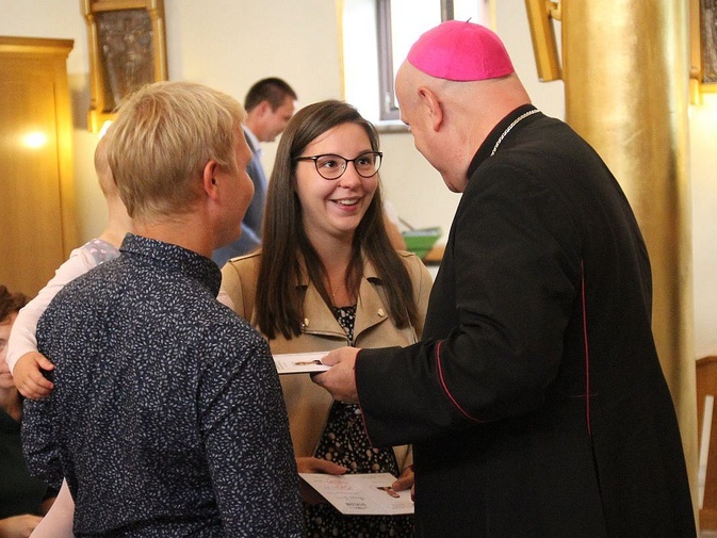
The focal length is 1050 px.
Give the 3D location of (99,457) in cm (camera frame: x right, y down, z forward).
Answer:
(-43, 31, 174)

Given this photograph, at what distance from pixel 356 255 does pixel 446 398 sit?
39.0 inches

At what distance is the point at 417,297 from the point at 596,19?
135cm

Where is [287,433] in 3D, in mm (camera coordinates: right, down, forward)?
(-113, 259, 1665)

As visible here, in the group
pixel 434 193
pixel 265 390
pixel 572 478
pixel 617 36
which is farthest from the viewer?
pixel 434 193

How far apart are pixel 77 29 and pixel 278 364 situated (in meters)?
7.25

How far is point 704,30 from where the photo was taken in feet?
22.9

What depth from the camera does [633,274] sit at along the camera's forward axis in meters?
2.04

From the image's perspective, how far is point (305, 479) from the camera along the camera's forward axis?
7.66ft

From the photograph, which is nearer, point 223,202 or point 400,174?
point 223,202

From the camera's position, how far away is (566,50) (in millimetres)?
3694

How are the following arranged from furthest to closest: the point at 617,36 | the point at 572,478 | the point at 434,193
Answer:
the point at 434,193
the point at 617,36
the point at 572,478

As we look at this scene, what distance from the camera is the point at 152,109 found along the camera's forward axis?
1721 mm

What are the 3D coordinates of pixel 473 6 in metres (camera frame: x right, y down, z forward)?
(0.87, -1.99, 8.00)

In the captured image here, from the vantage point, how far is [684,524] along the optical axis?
2165mm

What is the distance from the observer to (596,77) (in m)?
3.58

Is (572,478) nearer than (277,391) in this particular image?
No

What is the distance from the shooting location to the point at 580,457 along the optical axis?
1.96 metres

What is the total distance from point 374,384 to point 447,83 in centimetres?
62

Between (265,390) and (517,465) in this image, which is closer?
(265,390)

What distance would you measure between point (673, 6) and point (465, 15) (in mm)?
4677

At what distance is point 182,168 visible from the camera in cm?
171

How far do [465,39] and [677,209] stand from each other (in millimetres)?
1746
